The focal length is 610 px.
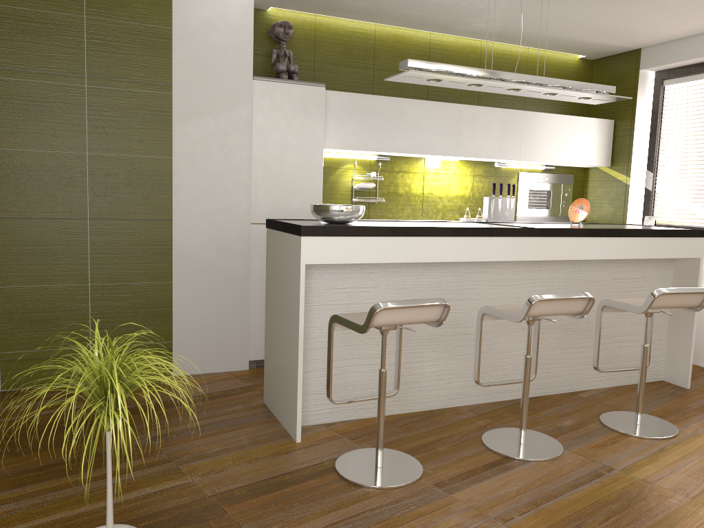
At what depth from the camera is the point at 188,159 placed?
410 cm

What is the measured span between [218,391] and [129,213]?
1300 mm

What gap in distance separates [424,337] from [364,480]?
1.11m

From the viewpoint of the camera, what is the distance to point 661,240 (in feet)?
13.3

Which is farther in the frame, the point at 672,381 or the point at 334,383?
the point at 672,381

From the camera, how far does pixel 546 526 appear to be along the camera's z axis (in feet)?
8.03

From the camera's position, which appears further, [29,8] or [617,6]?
[617,6]

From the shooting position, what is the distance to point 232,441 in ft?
10.4

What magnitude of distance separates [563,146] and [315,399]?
3.48m

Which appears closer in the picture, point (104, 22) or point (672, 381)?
point (104, 22)

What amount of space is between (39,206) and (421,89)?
3.15 metres

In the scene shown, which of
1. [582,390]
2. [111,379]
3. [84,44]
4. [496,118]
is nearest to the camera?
[111,379]

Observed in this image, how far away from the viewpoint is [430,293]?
364cm

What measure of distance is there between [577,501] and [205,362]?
8.62 feet

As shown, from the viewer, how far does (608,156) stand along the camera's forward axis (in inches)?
225

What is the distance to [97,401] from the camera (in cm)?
182

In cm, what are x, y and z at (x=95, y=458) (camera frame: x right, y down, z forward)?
(-123, 93, 293)

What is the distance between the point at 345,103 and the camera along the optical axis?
15.2ft

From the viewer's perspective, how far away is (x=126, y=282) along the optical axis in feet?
13.2

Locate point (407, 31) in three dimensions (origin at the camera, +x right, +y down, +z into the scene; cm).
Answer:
(47, -196, 512)

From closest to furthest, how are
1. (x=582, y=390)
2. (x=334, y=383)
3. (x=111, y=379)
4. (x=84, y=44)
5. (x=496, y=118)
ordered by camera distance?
1. (x=111, y=379)
2. (x=334, y=383)
3. (x=84, y=44)
4. (x=582, y=390)
5. (x=496, y=118)

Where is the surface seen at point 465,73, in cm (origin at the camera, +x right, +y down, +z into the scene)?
(68, -114, 364)

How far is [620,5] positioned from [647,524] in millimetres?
3441
